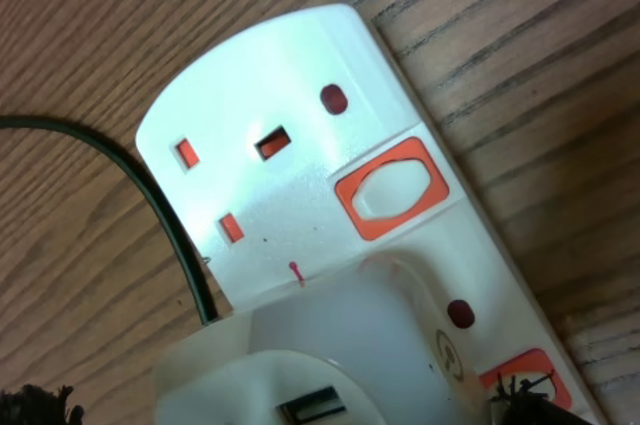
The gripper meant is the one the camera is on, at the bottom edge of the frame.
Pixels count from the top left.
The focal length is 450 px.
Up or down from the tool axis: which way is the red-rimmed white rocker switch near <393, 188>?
It's up in the gripper's frame.
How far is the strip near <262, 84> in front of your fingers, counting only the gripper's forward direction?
3.6cm more.
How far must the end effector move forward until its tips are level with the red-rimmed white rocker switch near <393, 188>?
2.4cm forward.
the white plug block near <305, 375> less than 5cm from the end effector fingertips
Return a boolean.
true
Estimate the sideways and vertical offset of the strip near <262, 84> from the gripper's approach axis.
It's 0.6cm left and 6.3cm up in the gripper's frame.
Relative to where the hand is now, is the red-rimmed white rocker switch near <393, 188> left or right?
Right, as far as I can tell.
